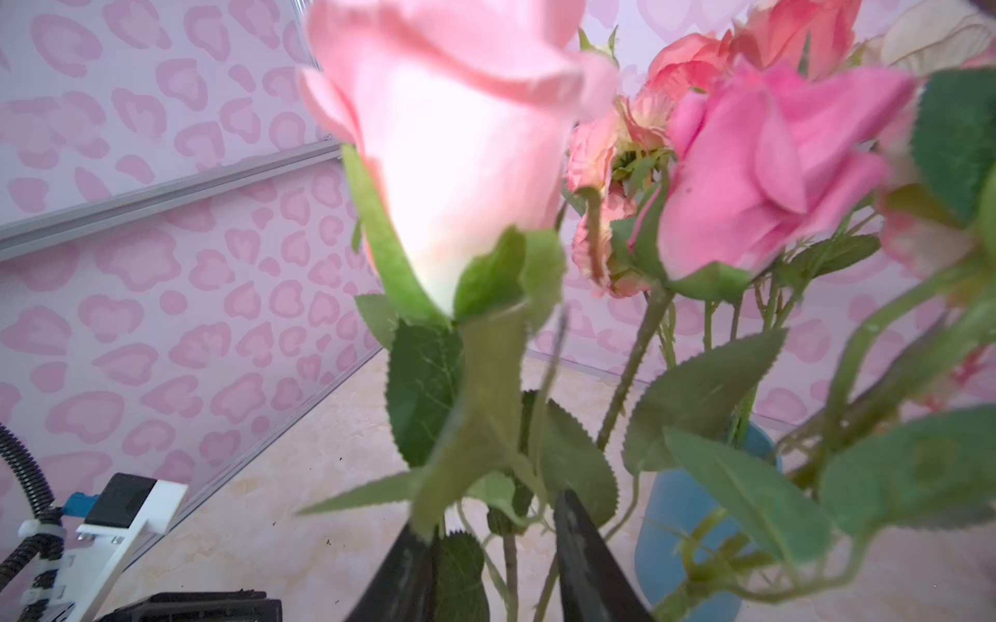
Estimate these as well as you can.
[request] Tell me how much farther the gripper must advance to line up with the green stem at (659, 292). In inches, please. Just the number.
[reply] 1.9
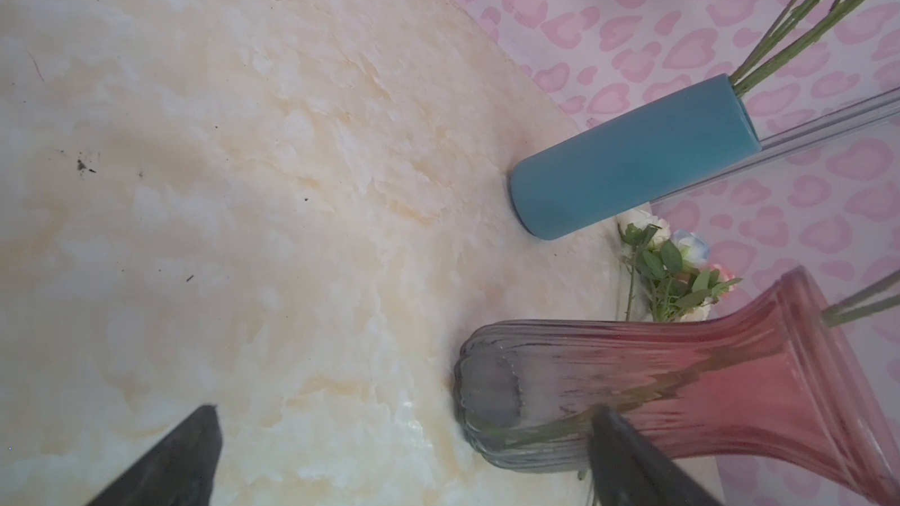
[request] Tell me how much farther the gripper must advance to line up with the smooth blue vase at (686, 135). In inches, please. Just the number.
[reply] 10.2
